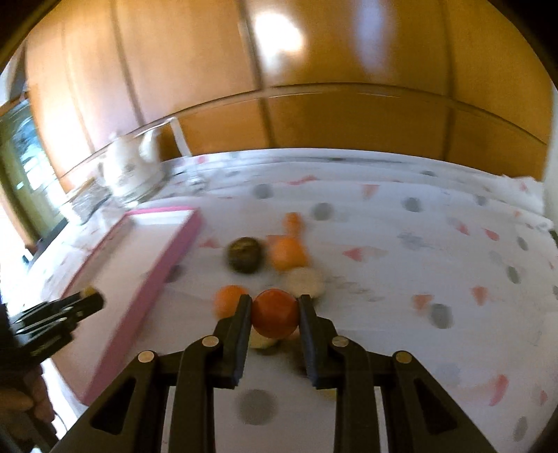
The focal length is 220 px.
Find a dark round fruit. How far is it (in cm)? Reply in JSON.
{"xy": [244, 252], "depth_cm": 22.9}
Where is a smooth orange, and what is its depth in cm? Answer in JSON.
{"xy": [274, 308], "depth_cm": 10.9}
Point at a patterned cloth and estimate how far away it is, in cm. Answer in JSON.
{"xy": [436, 260], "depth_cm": 19.9}
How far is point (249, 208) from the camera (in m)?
0.320
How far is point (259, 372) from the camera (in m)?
0.154
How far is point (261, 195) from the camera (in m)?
0.332
